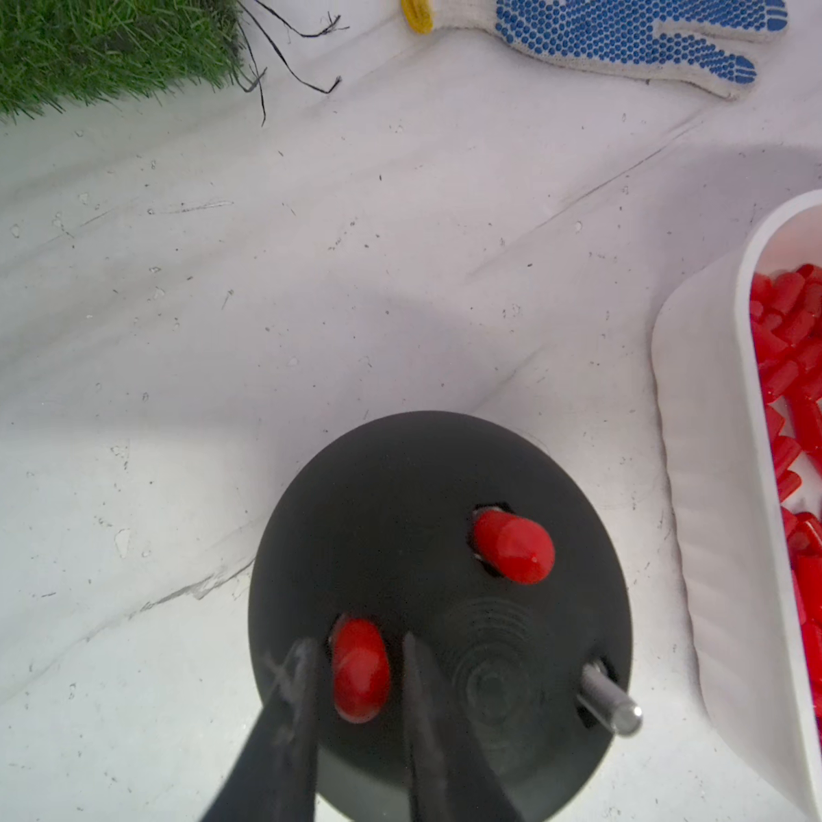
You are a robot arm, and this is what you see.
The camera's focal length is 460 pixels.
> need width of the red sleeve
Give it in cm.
1.1 cm
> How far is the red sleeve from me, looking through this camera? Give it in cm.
8.8 cm
